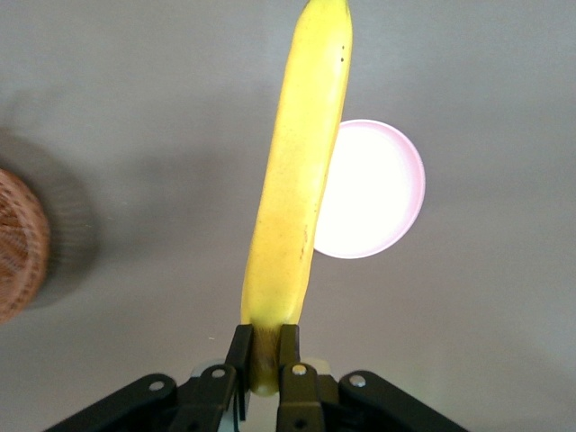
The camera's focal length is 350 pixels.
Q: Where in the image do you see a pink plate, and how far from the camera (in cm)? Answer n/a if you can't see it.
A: (382, 193), 50 cm
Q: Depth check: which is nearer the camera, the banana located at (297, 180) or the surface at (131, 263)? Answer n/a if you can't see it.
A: the banana located at (297, 180)
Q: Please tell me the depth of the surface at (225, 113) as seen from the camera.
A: 45 cm
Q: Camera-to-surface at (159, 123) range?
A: 44 cm
